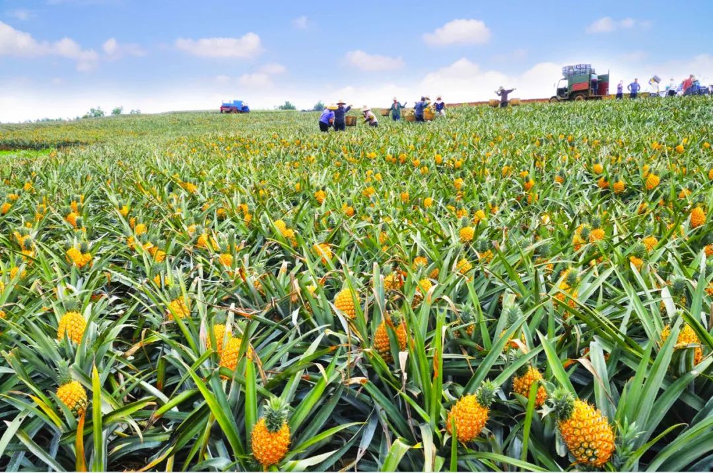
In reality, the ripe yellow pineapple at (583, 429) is 117 mm wide.
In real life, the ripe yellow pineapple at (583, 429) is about 220 mm long.
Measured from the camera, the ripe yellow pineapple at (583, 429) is 1359 mm away.
